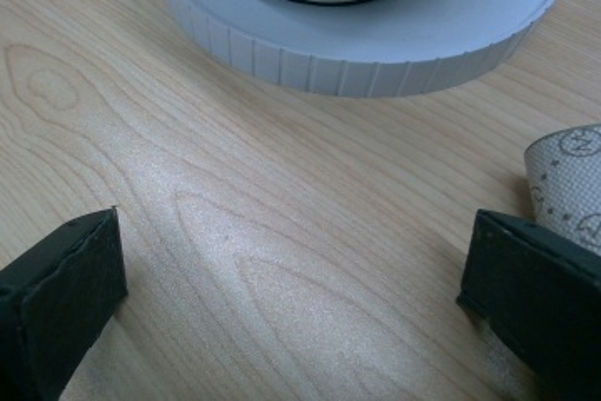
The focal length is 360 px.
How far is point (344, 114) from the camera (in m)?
0.122
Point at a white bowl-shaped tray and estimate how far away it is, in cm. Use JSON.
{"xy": [381, 47], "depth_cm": 11.7}
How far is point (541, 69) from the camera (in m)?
0.131
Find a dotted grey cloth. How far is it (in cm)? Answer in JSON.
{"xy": [570, 159], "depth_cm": 9.1}
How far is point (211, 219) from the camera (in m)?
0.105
